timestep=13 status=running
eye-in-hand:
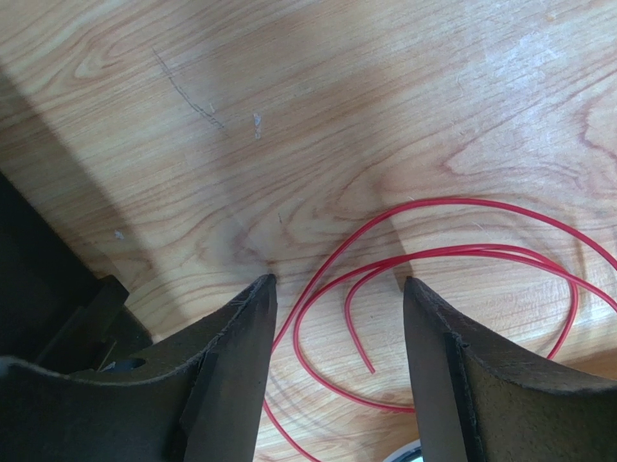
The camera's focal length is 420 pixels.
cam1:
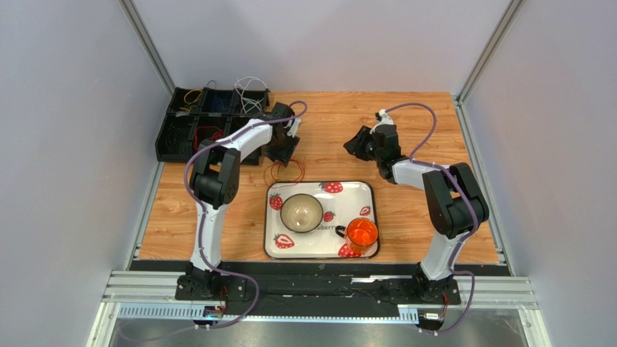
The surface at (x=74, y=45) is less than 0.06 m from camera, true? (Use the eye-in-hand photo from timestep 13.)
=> No.
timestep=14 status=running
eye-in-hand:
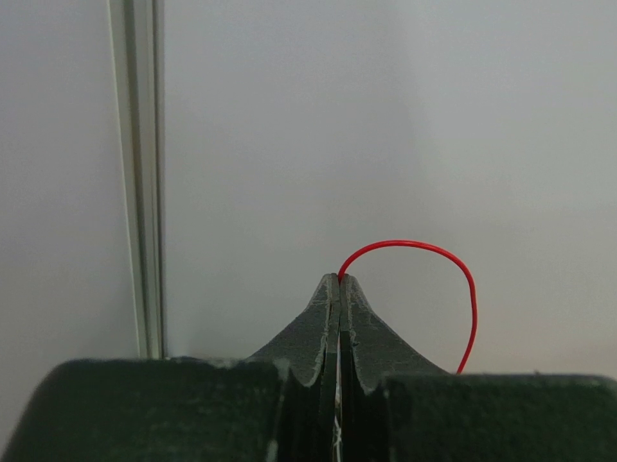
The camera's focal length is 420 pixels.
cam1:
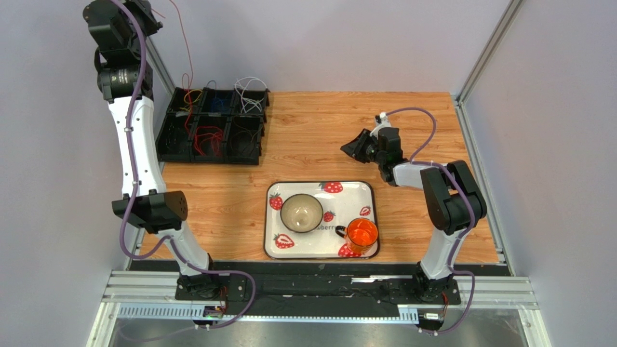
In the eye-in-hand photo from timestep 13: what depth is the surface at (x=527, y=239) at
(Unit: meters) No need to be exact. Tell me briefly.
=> Depth: 0.13 m.
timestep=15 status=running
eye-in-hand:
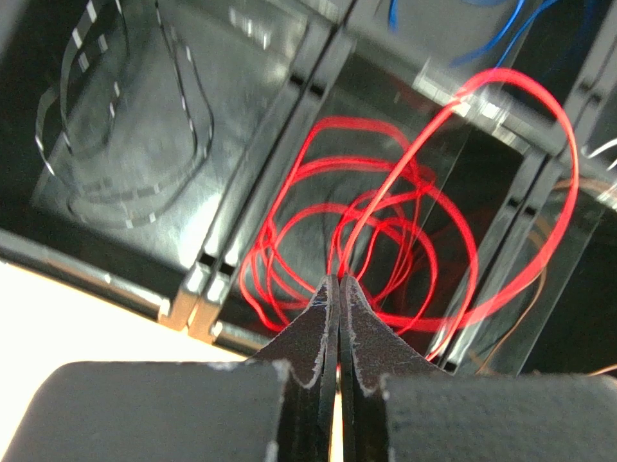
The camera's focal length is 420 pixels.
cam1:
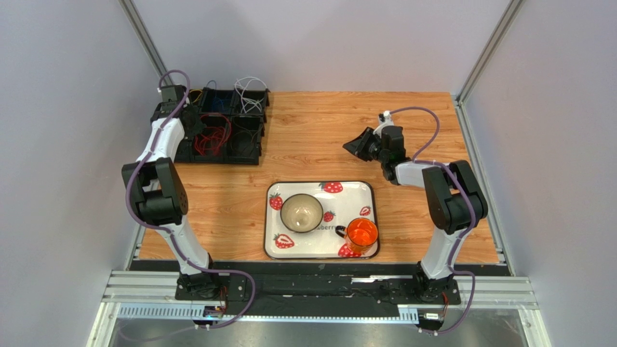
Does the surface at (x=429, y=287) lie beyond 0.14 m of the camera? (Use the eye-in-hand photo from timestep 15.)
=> Yes.
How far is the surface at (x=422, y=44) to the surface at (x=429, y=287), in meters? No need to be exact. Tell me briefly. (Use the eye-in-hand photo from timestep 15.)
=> I'd say 0.15 m.
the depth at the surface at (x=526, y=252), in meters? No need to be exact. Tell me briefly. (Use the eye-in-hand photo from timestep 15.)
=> That's 0.22 m.
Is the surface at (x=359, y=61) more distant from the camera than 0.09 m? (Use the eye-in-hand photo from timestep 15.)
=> Yes.
